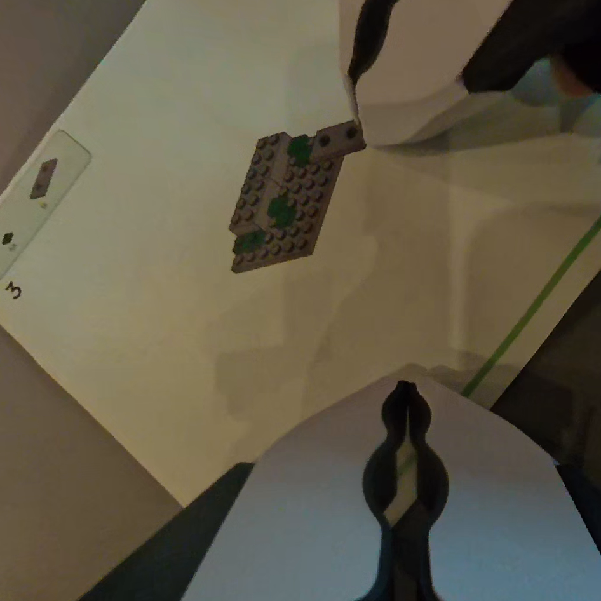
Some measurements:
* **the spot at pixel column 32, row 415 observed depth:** 189 mm
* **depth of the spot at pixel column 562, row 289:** 128 mm
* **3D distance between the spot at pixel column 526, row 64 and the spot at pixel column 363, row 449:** 79 mm
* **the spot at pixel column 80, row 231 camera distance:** 199 mm
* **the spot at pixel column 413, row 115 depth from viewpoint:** 132 mm
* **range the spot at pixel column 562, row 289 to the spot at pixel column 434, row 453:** 66 mm
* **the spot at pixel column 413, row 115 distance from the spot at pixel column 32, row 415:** 152 mm
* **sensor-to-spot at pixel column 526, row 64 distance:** 102 mm
